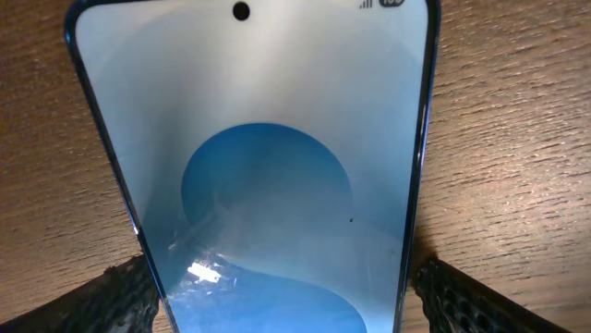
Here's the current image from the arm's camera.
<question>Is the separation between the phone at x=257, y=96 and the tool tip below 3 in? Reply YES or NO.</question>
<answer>YES</answer>
